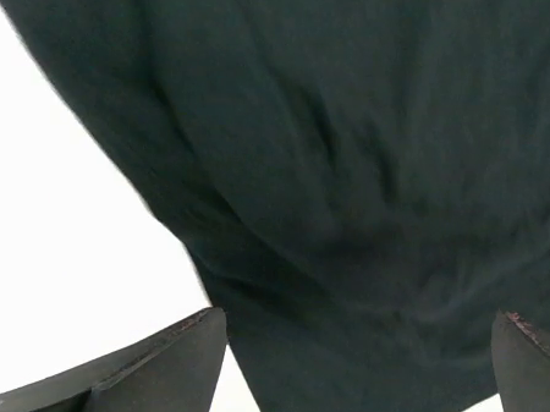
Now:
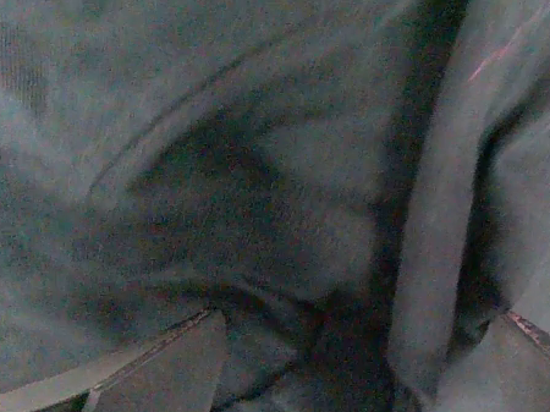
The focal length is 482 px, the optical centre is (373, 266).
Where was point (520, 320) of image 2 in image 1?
on the gripper
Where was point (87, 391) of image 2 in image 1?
on the gripper
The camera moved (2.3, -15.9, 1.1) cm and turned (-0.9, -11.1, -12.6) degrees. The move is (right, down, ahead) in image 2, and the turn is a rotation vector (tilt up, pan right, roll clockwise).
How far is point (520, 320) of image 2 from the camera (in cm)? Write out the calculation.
In image 1: it moves with the camera, so can't triangulate
Depth ≈ 13.0 cm
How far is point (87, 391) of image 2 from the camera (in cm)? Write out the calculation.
In image 1: it moves with the camera, so can't triangulate
Depth ≈ 8.3 cm
